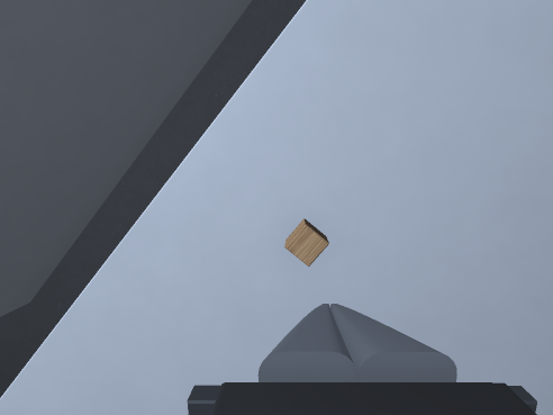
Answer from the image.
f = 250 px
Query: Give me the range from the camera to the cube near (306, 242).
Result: 244 millimeters
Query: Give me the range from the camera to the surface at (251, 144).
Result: 267 millimeters
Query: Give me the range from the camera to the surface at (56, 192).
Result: 738 millimeters
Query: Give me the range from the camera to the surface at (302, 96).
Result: 256 millimeters
